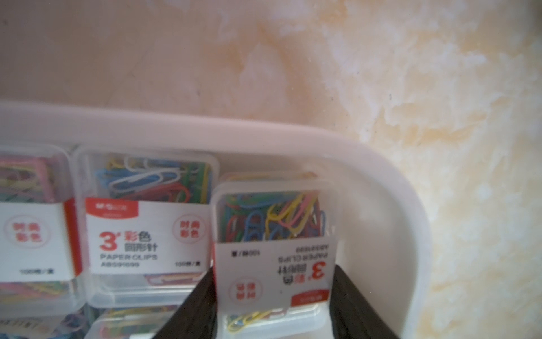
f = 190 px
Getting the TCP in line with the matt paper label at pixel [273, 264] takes 0 mm left and 22 mm up.
